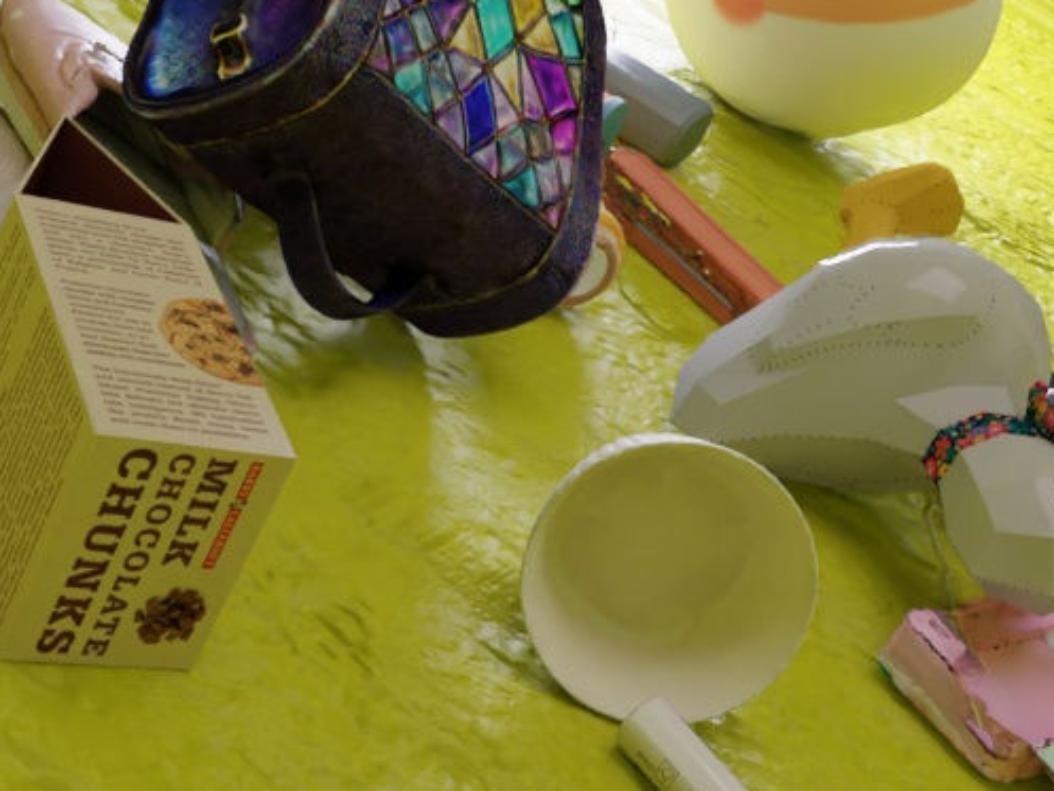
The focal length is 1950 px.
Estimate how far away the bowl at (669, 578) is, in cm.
77.3
